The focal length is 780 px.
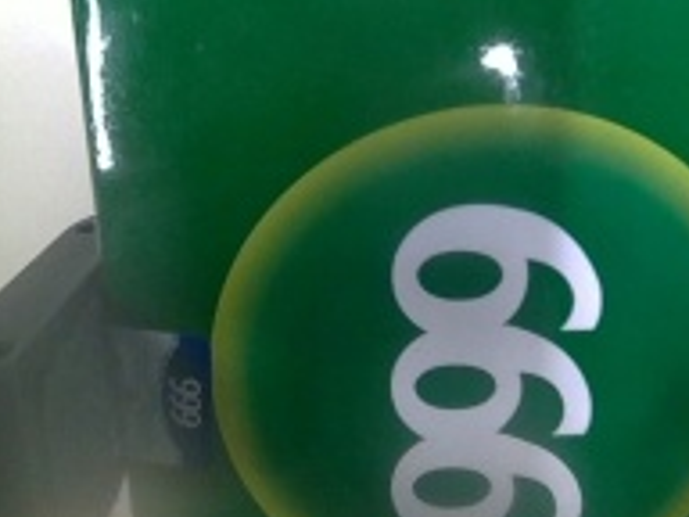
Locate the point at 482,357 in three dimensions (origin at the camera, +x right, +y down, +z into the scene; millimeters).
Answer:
(14, 10, 77)

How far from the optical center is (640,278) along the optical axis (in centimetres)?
7.3

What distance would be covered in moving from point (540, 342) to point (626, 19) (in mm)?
31

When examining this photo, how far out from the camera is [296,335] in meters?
0.078

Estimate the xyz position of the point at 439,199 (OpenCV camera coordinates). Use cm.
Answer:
(0.9, -0.6, 7.2)

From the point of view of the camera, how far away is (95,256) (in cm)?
8.3

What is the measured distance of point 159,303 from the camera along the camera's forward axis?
0.079 m

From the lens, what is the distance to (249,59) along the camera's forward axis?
0.228ft

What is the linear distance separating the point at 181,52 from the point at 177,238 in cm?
1.8

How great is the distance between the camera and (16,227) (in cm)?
26.4

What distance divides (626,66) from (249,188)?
3.6 cm

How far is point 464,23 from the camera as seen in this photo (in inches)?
2.62

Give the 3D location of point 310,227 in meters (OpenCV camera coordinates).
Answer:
(-0.003, -0.003, 0.074)

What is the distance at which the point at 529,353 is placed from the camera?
7.6cm

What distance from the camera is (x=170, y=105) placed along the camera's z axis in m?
0.072
